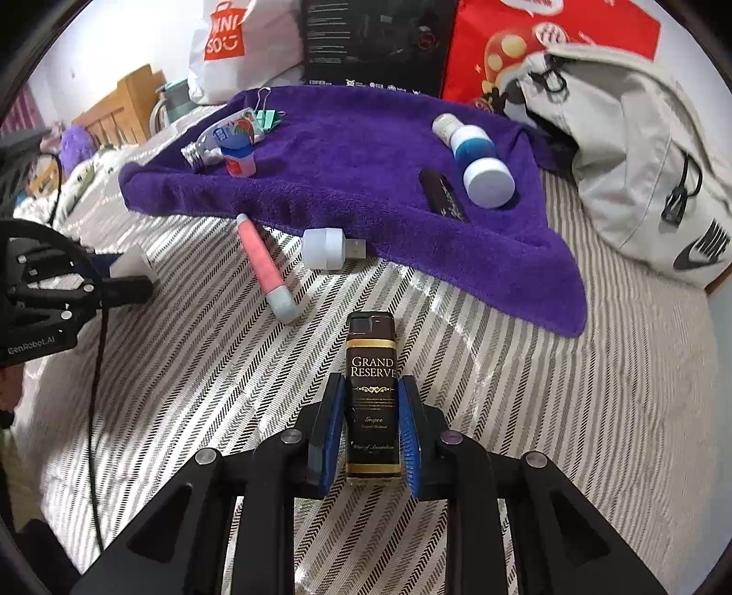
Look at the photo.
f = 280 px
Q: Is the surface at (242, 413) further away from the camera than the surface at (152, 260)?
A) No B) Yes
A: A
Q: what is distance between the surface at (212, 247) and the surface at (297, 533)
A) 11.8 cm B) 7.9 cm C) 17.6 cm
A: C
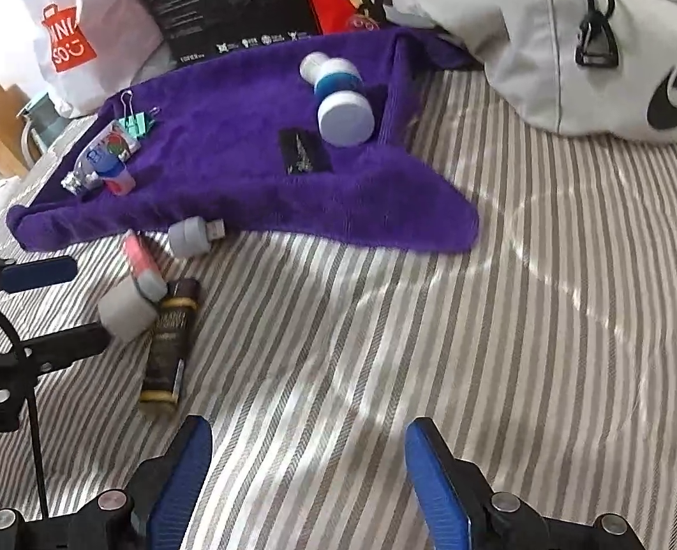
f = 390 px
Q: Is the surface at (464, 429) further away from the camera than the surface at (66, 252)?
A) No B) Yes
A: A
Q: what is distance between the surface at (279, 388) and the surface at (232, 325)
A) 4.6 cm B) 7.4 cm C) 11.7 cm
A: A
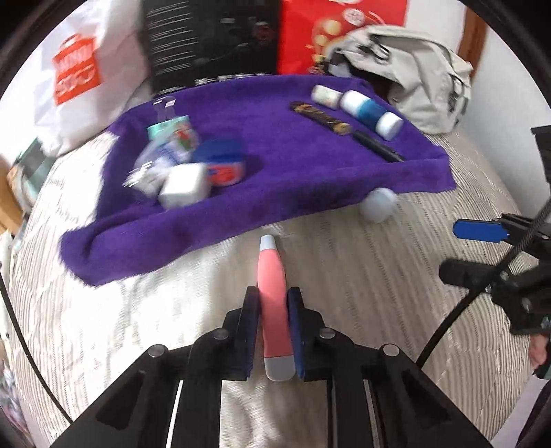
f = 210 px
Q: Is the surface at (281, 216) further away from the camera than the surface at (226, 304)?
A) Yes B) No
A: A
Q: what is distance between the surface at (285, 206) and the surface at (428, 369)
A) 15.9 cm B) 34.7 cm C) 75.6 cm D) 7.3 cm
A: A
